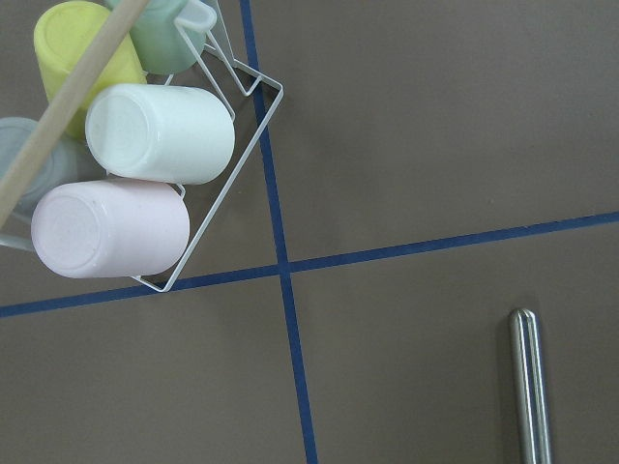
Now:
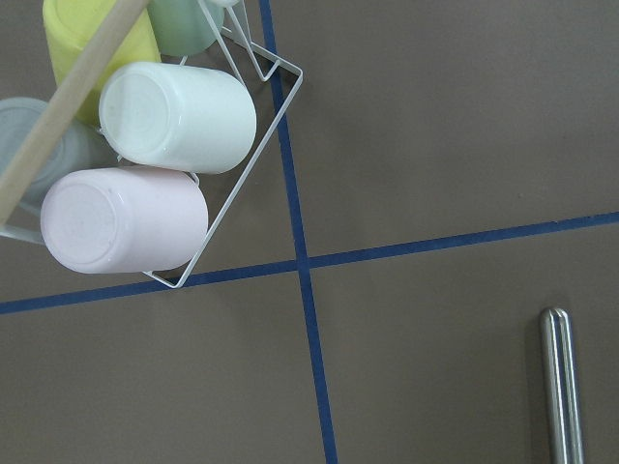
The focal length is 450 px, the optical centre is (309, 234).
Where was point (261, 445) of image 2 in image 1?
[244, 441]
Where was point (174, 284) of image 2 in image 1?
[161, 288]
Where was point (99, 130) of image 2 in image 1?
[86, 146]
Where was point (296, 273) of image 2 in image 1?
[277, 277]
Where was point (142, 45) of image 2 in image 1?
[125, 68]
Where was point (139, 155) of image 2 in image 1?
[122, 168]
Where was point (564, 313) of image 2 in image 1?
[531, 314]
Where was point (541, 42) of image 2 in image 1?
[510, 55]
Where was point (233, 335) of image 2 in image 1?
[218, 337]
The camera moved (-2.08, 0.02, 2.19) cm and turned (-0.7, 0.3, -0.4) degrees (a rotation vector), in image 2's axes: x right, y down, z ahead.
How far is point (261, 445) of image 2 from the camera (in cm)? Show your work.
Match in image 1: (244, 441)
Lens distortion: small
Without the rotation = (244, 441) rotated by (0.7, -0.3, 0.4) degrees = (241, 434)
Disparity in x = 241 - 261 = -20 px
Pixels from centre = 241 - 309 = -68 px
Depth = (focal length · move right - pixels from centre · move ahead) / disparity = (450 · (-2.08) - (-68) · 2.19) / (-20) = (-936 - (-148.92)) / (-20) = -787.08 / (-20) = 39.4 cm
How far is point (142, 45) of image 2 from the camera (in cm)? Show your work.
Match in image 1: (125, 68)
Lens distortion: small
Without the rotation = (125, 68) rotated by (0.7, -0.3, 0.4) degrees = (123, 60)
Disparity in x = 123 - 142 = -19 px
Pixels from centre = 123 - 309 = -186 px
Depth = (focal length · move right - pixels from centre · move ahead) / disparity = (450 · (-2.08) - (-186) · 2.19) / (-19) = (-936 - (-407.34)) / (-19) = -528.66 / (-19) = 27.8 cm
